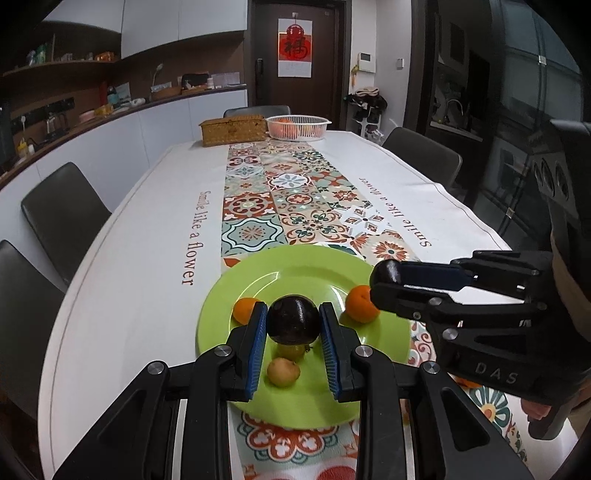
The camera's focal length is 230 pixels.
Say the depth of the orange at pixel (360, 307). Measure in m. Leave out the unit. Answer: 0.213
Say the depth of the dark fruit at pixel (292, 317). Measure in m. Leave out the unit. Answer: 0.105
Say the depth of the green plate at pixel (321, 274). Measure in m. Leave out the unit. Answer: 0.278
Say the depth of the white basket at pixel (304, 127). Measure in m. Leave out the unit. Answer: 0.776
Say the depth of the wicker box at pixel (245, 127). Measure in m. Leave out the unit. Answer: 0.766
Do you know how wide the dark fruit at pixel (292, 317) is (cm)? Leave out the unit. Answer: 2.7
